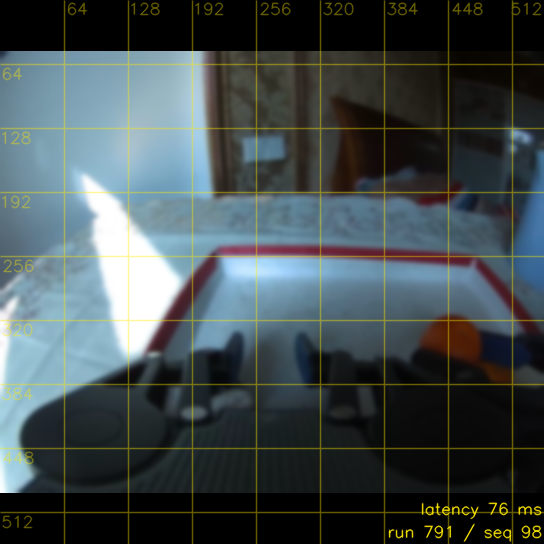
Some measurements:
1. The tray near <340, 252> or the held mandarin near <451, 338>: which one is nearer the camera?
The held mandarin
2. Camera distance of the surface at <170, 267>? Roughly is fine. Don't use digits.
Two hundred ninety-nine millimetres
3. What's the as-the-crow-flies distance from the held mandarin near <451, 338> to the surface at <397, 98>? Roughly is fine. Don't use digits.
One thousand eight hundred sixty-two millimetres
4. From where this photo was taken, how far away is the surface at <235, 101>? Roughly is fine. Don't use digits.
Six hundred sixty-seven millimetres
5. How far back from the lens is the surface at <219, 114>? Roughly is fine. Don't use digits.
Six hundred fifty-four millimetres
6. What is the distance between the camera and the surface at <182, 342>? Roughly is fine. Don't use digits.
One hundred eighty-two millimetres
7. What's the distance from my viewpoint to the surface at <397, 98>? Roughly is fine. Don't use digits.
One thousand two hundred forty-six millimetres
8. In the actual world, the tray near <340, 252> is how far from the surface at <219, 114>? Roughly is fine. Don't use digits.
Six hundred fifty-nine millimetres
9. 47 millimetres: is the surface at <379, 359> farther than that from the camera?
Yes
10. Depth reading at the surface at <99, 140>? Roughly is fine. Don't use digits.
Five hundred forty-one millimetres
